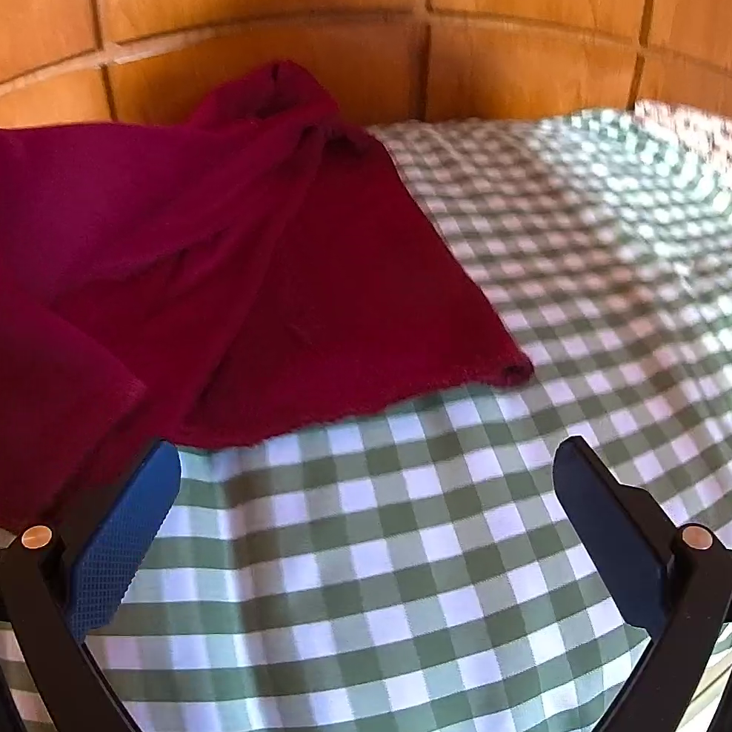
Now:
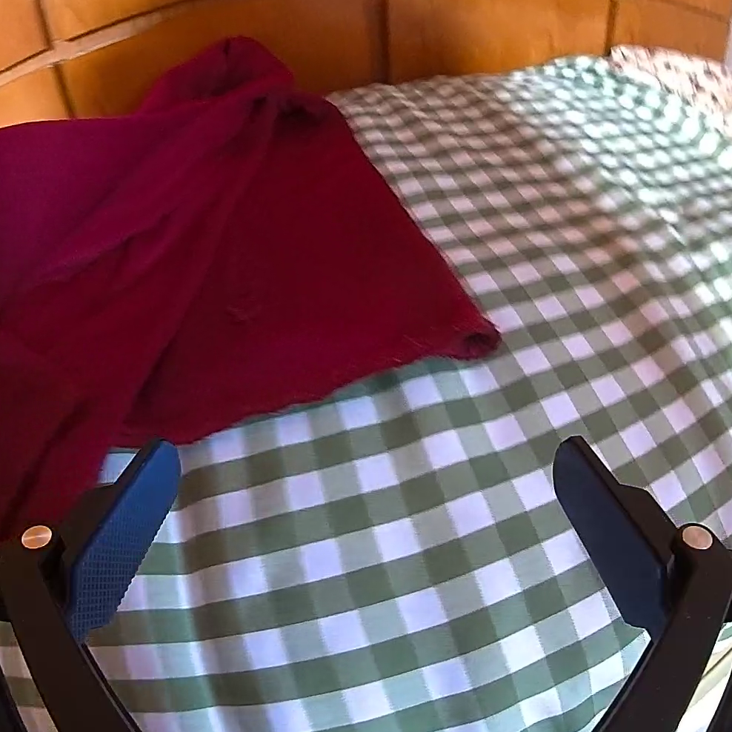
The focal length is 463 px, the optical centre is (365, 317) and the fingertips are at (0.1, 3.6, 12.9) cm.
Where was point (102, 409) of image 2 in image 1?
[161, 407]
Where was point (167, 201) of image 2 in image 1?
[222, 216]
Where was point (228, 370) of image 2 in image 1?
[287, 381]
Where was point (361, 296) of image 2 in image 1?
[410, 322]
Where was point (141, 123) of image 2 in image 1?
[201, 138]
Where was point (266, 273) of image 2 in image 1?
[319, 293]
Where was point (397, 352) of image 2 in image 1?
[444, 375]
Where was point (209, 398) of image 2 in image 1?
[266, 405]
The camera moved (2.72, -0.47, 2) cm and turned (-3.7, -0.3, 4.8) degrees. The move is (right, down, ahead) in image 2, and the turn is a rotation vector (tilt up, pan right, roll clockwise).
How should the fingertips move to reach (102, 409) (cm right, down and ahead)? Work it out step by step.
Match in image 1: (161, 407)
Lens distortion: too large to triangulate
Depth by eye ≈ 17.3 cm
Right of the camera ≈ -11.3 cm
Down from the camera ≈ 3.9 cm
Offset = (right, down, depth) − fingertips = (-11.3, 3.9, 17.3) − (0.1, 3.6, 12.9) = (-11.4, 0.3, 4.4) cm
Between the fingers? no
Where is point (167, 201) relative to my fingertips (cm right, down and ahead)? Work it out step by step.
Match in image 1: (222, 216)
Lens distortion: too large to triangulate
Depth by eye ≈ 27.3 cm
Right of the camera ≈ -12.8 cm
Down from the camera ≈ -7.5 cm
Offset = (right, down, depth) − fingertips = (-12.8, -7.5, 27.3) − (0.1, 3.6, 12.9) = (-12.9, -11.1, 14.4) cm
Between the fingers? no
